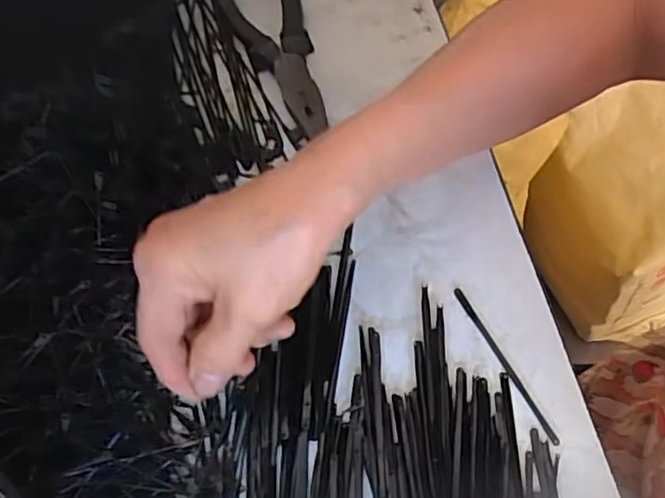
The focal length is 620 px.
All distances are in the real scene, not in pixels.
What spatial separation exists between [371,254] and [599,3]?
17.2 centimetres

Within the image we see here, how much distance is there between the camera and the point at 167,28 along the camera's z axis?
18.60 inches

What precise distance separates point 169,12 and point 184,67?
47 mm

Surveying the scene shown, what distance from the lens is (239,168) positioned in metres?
0.411

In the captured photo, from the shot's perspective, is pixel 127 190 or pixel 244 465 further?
pixel 127 190

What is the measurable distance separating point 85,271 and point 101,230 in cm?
2.9

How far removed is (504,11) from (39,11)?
0.967 feet

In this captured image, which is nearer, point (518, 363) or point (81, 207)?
point (518, 363)

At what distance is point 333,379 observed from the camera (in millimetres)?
328

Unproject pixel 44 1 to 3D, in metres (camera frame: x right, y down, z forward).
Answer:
(-0.172, -0.149, 0.457)

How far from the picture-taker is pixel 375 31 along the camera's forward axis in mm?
446

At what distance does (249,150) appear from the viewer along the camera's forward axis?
409 mm

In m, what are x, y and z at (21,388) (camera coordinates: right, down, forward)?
(-0.145, 0.070, 0.324)

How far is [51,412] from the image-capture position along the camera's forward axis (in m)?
0.324

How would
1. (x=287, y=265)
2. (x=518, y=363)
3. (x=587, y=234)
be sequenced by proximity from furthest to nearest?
(x=587, y=234) → (x=518, y=363) → (x=287, y=265)

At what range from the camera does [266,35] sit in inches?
17.27

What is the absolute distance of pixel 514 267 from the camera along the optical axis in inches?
13.36

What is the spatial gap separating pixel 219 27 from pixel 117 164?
0.141 metres

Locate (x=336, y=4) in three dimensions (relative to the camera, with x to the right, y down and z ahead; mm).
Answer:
(9, -165, 466)

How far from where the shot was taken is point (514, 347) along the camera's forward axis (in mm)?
316

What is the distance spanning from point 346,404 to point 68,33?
0.929ft

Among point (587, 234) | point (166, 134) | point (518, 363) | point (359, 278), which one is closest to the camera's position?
point (518, 363)
